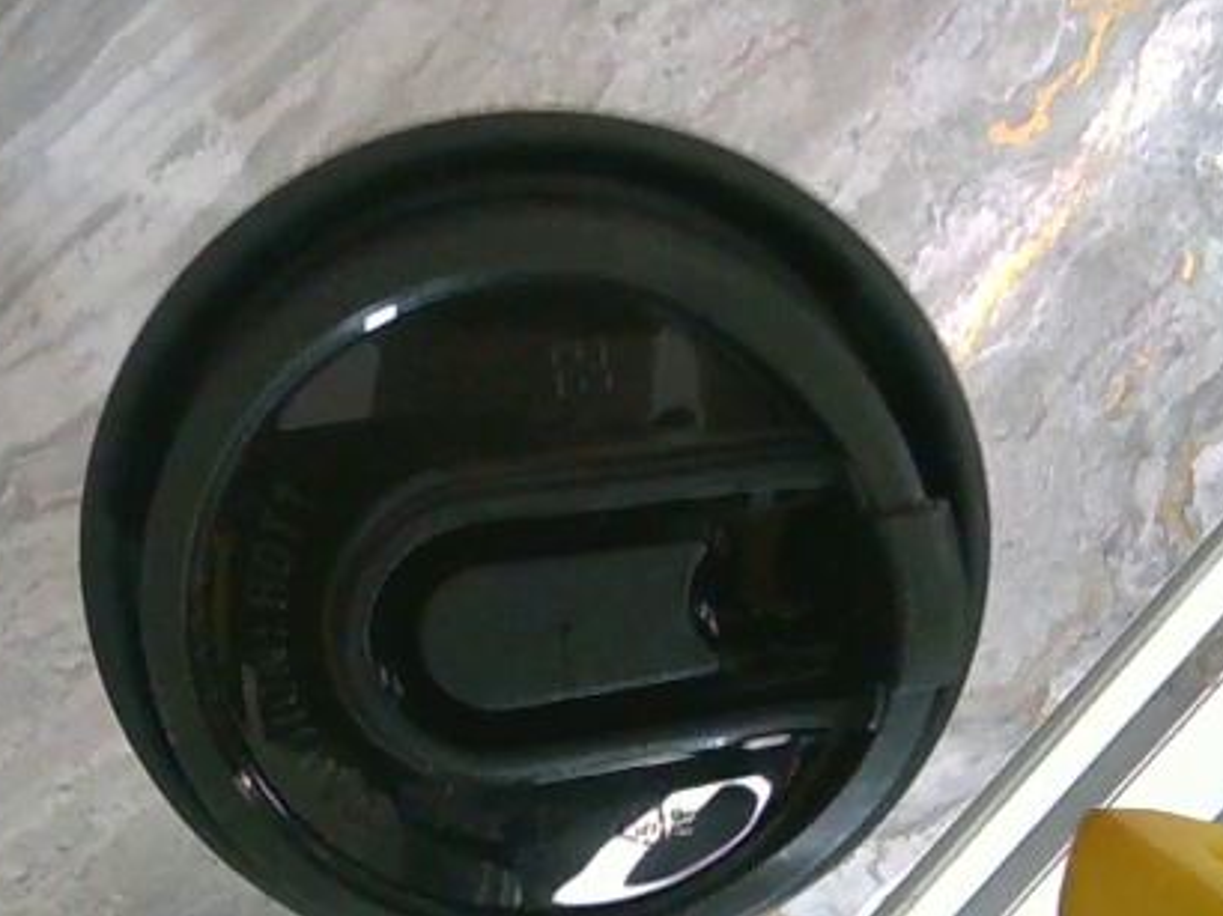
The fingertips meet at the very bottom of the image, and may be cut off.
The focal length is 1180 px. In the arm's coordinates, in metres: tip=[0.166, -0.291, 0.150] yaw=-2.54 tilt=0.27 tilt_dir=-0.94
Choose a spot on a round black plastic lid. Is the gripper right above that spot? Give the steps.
Round black plastic lid: pixel (535, 538)
Going straight down, the gripper lands at: (512, 798)
Offset right in the picture ≈ 0.002 m
Offset up in the picture ≈ 0.025 m
Picture right, in the arm's axes = (cos(yaw), sin(yaw)) = (cos(-2.54), sin(-2.54)) = (-0.824, -0.566)
Picture up, in the arm's axes = (-sin(yaw), cos(yaw)) = (0.566, -0.824)
Move = offset right × picture right + offset up × picture up = 0.002 × (-0.824, -0.566) + 0.025 × (0.566, -0.824) = (0.013, -0.022) m
Target = tip + move = (0.166, -0.291) + (0.013, -0.022) = (0.179, -0.313) m
Distance to move = √(0.013² + (-0.022)²) = 0.026 m
Lined up (within 0.02 m)? 0.026 ≥ 0.02, so no
